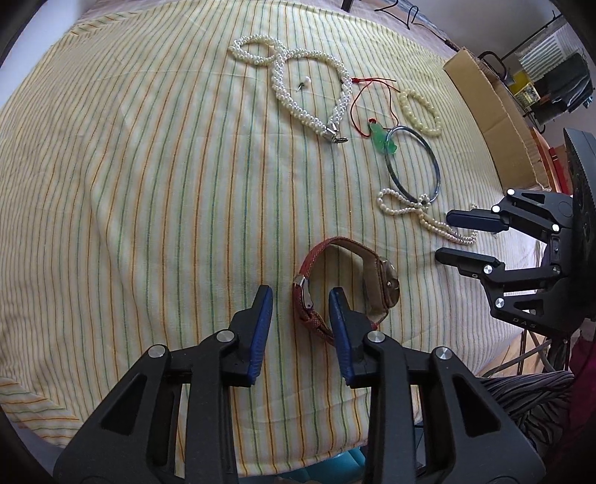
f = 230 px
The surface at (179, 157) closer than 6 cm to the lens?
no

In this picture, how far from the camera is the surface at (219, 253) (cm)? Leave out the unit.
11.7

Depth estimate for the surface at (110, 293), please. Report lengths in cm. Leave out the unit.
9.2

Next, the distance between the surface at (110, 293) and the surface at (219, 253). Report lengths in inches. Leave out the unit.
2.8

